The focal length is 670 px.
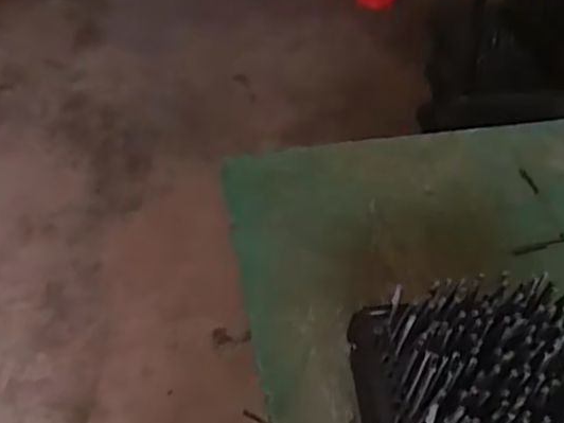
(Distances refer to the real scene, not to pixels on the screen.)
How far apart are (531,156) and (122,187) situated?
118.9 centimetres

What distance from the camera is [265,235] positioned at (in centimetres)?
64.9

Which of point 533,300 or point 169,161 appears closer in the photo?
point 533,300

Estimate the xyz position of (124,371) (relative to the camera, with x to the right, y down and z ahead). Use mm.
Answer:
(-283, 291, 1259)

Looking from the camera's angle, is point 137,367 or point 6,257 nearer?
point 137,367

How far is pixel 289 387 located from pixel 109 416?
801 mm

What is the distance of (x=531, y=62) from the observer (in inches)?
51.30

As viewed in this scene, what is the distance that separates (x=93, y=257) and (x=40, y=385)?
324 millimetres

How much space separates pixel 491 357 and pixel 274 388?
20.2 centimetres

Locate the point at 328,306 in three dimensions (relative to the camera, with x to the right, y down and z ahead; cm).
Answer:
(4.0, 8.1, 57.1)

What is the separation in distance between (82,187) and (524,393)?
142.7 centimetres

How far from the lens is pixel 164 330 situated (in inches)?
54.87

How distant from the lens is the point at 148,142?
6.152ft

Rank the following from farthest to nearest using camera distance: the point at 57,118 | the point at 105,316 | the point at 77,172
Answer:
the point at 57,118
the point at 77,172
the point at 105,316

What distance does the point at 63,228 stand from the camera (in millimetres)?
1559

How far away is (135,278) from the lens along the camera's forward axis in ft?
4.845

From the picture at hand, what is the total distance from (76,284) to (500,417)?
1.244 meters

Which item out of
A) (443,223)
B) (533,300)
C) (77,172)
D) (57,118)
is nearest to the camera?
(533,300)

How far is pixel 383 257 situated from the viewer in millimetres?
639

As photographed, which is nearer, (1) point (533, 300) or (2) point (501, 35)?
(1) point (533, 300)

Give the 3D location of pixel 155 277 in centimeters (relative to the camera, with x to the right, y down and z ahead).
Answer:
(-26.8, 14.0, 147.1)

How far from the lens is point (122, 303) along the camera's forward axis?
57.08 inches

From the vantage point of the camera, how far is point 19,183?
1.643 m
